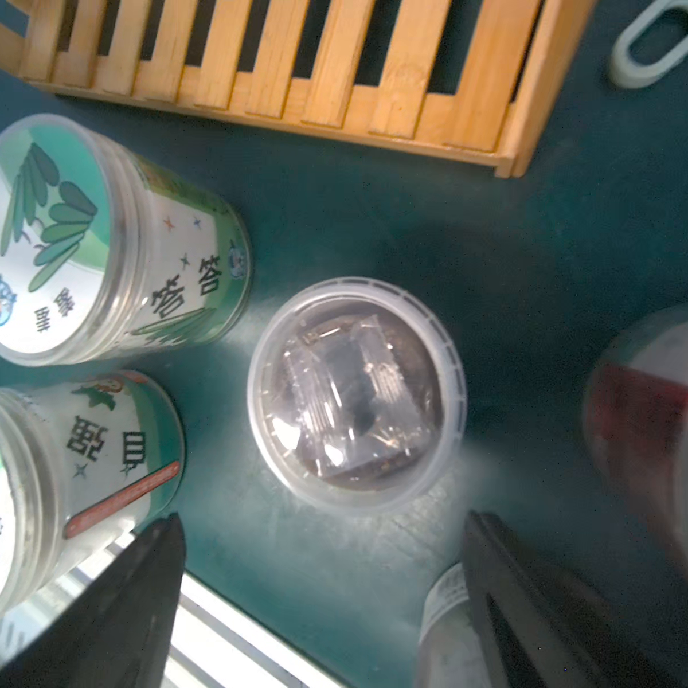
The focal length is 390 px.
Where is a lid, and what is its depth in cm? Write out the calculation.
Position in the image: (356, 378)
Edges: (247, 395), (465, 395)
Size in pixels = 465 - 247 = 218 px
Actual size ≈ 6.9 cm
Depth = focal length * actual size / size in pixels = 390 * 6.9 / 218 = 12.3 cm
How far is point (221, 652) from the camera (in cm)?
21.0
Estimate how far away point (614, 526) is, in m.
0.152
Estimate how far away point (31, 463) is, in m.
0.145
